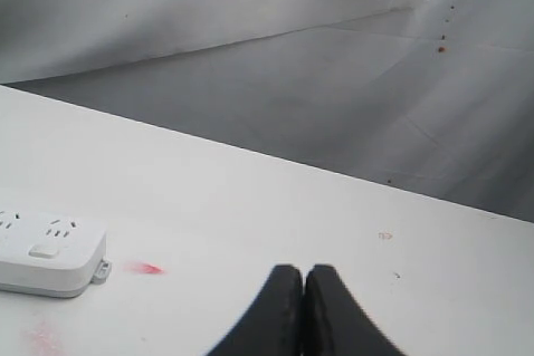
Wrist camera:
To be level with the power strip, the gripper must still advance 25.6 cm.
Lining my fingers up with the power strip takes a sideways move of 18.6 cm to the left.
